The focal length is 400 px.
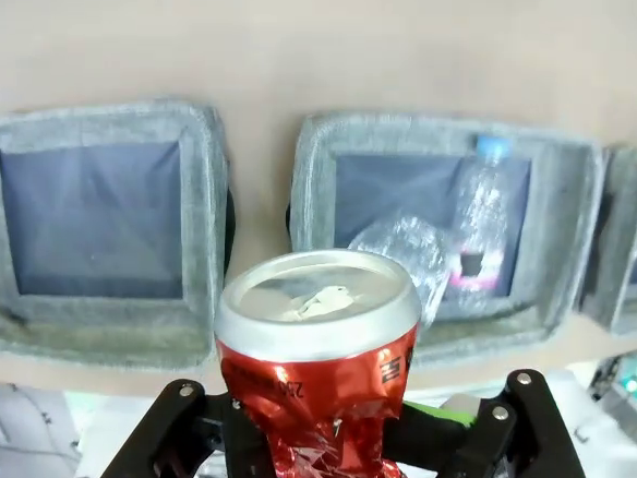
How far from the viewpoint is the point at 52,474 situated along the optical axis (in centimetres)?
148.6

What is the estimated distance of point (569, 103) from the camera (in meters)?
0.365

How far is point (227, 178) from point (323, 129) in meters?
0.110

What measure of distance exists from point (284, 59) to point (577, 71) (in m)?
0.327

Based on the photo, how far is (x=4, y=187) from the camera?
31.7 cm

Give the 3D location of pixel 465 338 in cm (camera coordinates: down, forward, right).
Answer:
(10.1, 37.7, 15.0)

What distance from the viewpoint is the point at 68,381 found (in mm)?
402

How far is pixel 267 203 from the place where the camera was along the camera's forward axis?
365mm

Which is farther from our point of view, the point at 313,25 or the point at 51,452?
the point at 51,452

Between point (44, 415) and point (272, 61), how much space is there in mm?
1891

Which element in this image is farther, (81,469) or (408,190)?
(81,469)

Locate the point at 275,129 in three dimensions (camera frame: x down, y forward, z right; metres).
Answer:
(-0.098, 0.345, -0.038)

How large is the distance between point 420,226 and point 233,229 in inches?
6.80

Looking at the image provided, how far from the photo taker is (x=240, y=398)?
10.3 cm

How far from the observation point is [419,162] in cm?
36.0

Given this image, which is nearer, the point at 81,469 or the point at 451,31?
the point at 451,31

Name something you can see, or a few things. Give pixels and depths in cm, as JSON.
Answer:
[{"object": "dented red can", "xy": [317, 354], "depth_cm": 8.9}]

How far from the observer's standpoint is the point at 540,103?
0.362 meters
